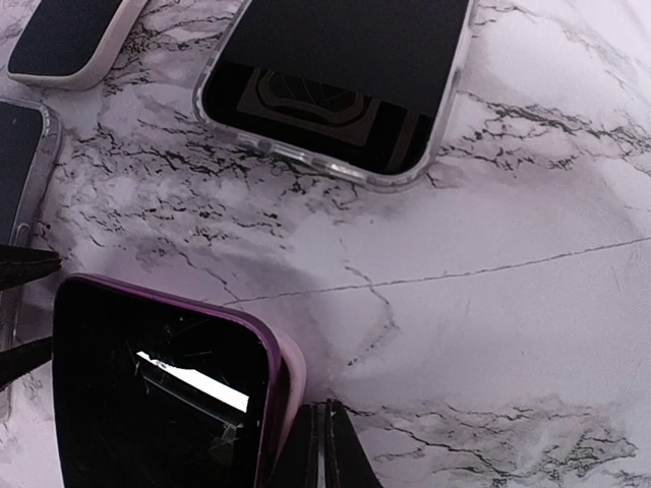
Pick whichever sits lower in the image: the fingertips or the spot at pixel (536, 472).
the spot at pixel (536, 472)
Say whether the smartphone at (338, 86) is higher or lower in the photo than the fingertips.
higher
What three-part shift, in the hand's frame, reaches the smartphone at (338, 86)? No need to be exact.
right: 1 cm, then up: 9 cm, then forward: 4 cm
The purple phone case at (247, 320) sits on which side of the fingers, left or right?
left
